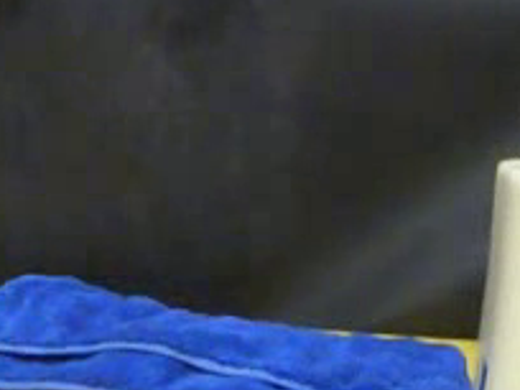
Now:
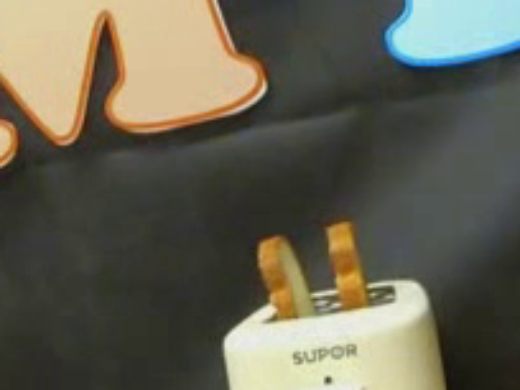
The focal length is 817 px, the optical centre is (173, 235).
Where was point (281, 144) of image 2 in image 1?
out of view
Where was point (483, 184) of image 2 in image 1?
out of view
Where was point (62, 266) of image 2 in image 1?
[256, 83]
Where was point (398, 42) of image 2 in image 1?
out of view
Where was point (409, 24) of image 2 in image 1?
out of view
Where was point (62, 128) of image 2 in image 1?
out of view
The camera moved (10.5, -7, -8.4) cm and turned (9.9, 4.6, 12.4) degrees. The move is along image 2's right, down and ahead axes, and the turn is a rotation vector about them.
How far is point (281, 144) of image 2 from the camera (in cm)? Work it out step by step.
In image 1: out of view, so can't triangulate
Depth ≈ 74.7 cm
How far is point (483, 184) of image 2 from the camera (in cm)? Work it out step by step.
In image 1: out of view, so can't triangulate
Depth ≈ 66.9 cm
